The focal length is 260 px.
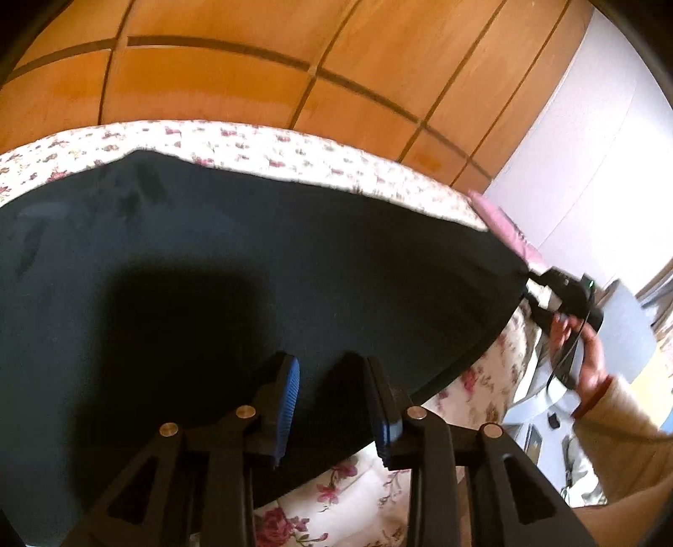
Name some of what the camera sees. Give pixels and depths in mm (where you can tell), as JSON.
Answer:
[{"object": "wooden panelled wardrobe", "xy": [294, 63]}, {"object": "floral bedspread", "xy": [261, 147], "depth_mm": 326}]

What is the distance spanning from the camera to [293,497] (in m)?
0.086

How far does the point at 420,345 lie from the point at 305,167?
283 mm

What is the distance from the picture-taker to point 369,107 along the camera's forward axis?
501mm

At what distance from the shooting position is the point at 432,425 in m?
0.066

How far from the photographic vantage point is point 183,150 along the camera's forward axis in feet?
0.804

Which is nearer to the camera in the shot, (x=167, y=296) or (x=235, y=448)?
(x=235, y=448)

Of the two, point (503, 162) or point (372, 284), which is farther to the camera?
point (503, 162)

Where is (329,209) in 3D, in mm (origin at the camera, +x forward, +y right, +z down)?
(214, -1, -70)

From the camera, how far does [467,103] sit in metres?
0.571

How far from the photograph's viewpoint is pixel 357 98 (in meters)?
0.468

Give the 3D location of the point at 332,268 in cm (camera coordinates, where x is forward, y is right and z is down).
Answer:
(17.1, 0.1, -1.5)

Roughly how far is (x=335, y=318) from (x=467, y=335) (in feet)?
0.407

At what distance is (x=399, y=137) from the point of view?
615 mm

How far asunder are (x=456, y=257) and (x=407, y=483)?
0.239 metres

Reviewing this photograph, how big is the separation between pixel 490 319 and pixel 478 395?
0.282 ft

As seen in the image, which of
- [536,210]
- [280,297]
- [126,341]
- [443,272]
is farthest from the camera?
[536,210]

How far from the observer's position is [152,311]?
0.101 metres
